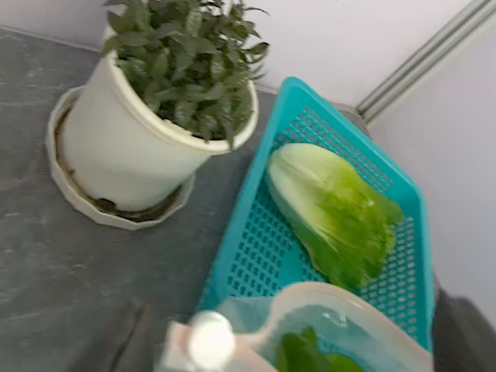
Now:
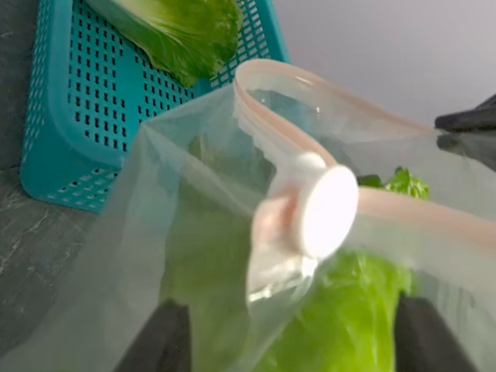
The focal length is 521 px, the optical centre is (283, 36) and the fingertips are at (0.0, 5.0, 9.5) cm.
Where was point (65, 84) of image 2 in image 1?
[236, 262]
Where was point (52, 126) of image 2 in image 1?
[215, 290]
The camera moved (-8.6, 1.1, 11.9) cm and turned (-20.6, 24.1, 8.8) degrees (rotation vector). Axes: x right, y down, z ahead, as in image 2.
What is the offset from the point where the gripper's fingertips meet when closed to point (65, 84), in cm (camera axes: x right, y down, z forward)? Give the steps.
Same point in image 1: (236, 262)
Lens distortion: small, but non-square pixels can throw off triangulation
Estimated depth ≈ 32.5 cm
Right of the camera ≈ -13.6 cm
Down from the camera ≈ 2.8 cm
Offset = (right, down, depth) − fingertips = (-13.6, 2.8, 32.5) − (0.0, 5.0, 9.5) = (-13.6, -2.2, 23.0) cm
Would closing now pinch that exact spot? no
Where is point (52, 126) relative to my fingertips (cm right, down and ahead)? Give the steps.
Same point in image 1: (215, 290)
Lens distortion: small, but non-square pixels can throw off triangulation
Estimated depth ≈ 31.4 cm
Right of the camera ≈ -13.9 cm
Down from the camera ≈ 5.1 cm
Offset = (right, down, depth) − fingertips = (-13.9, 5.1, 31.4) − (0.0, 5.0, 9.5) = (-13.9, 0.1, 21.9) cm
Would closing now pinch that exact spot? no
